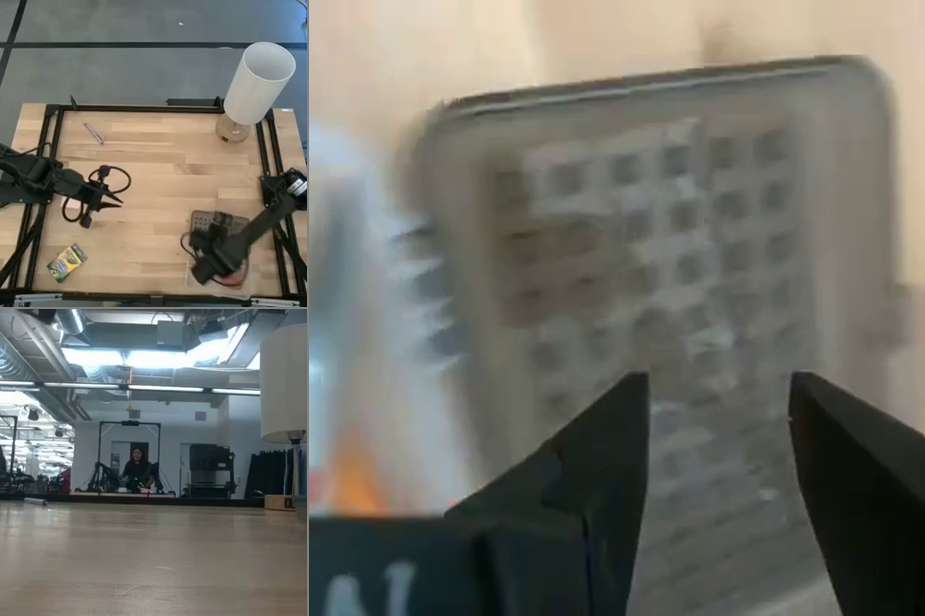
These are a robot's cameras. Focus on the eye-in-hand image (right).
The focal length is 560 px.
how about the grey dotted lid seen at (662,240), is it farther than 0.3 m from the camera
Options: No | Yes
No
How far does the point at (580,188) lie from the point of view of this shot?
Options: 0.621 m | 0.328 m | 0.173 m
0.173 m
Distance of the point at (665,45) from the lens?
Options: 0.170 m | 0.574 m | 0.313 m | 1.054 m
0.170 m
